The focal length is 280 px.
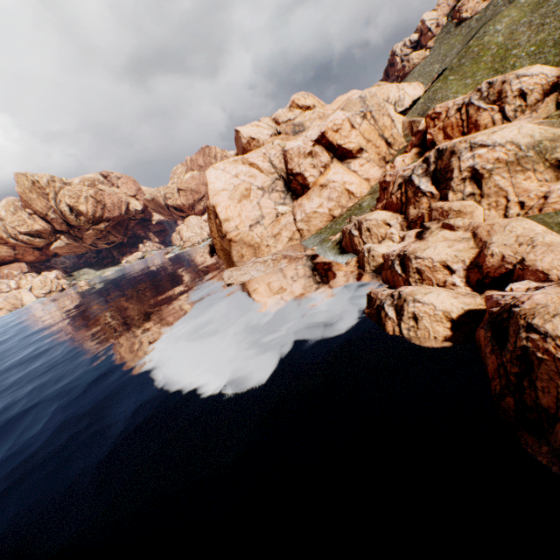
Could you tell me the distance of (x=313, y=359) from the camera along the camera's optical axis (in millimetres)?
18156

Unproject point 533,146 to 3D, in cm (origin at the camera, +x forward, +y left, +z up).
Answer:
(2153, -1948, 1026)

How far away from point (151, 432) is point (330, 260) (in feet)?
89.4

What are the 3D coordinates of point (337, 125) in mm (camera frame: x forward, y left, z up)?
(56500, -11565, 31163)

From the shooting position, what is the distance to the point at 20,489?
15828 millimetres

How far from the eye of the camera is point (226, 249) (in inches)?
2469

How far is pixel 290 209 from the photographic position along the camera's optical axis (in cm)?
6003

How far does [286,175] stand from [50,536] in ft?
202

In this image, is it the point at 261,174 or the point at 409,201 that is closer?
the point at 409,201

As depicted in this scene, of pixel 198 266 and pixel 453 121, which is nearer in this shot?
pixel 453 121

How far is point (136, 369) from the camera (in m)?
25.2

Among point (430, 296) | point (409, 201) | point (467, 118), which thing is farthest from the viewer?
point (467, 118)

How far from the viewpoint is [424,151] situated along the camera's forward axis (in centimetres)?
5266

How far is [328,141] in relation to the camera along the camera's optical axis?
56875 mm

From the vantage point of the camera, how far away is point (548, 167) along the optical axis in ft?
70.1

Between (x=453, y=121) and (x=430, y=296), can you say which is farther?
(x=453, y=121)

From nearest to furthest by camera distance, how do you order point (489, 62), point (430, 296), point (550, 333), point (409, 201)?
point (550, 333)
point (430, 296)
point (409, 201)
point (489, 62)

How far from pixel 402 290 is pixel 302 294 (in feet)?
38.6

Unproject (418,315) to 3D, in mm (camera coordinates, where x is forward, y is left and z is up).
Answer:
(16875, -8358, -2136)

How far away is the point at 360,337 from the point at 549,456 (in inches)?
406

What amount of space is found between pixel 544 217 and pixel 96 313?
63877 mm

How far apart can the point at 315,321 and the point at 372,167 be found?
45.3 m

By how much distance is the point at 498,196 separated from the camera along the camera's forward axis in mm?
22750
